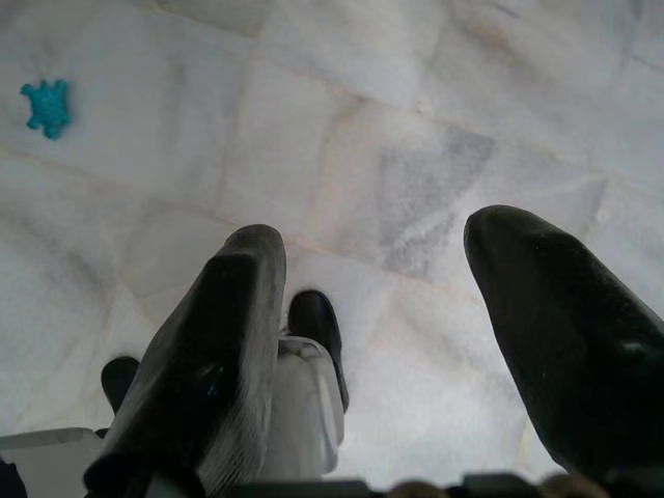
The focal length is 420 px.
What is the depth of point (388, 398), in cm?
64.1
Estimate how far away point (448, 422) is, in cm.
63.7
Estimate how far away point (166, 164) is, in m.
0.66
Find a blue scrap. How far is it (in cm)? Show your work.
Location: (49, 113)
Opposite edges: (44, 80), (47, 137)
Apparent size = √((47 - 44)² + (137 - 80)²) = 57 px
True size ≈ 9.3 cm
Distance from the camera = focal length × true size / apparent size = 420 × 9.3 / 57 = 68.5 cm
